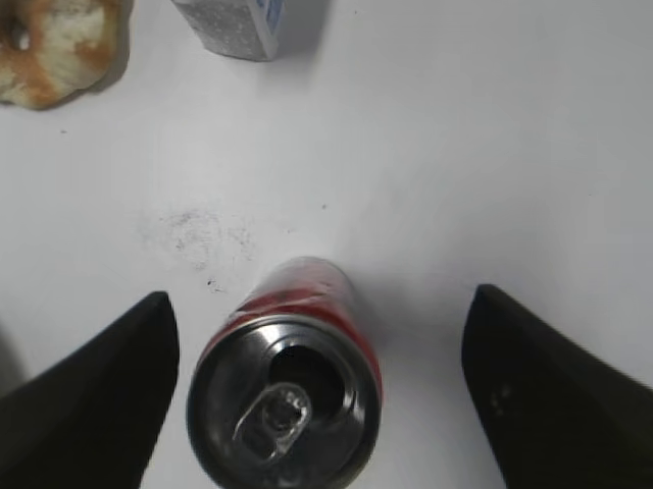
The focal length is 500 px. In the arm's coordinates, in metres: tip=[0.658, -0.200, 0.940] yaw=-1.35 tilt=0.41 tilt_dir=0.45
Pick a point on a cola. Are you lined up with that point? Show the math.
Cola: pixel (284, 385)
Where the gripper would land: (328, 315)
Error right in the image ≈ -0.011 m
Error up in the image ≈ -0.018 m
Image right, in the arm's axes = (cos(yaw), sin(yaw)) = (cos(-1.35), sin(-1.35)) = (0.219, -0.976)
Image up, in the arm's axes = (-sin(yaw), cos(yaw)) = (0.976, 0.219)
Move = error right · image right + error up · image up = -0.011 · (0.219, -0.976) + (-0.018) · (0.976, 0.219) = (-0.020, 0.007) m
Target = tip + move = (0.658, -0.200) + (-0.020, 0.007) = (0.638, -0.193) m
Length of the move = √((-0.020)² + 0.007²) = 0.021 m
Lined up (within 0.02 m)? 0.021 ≥ 0.02, so no
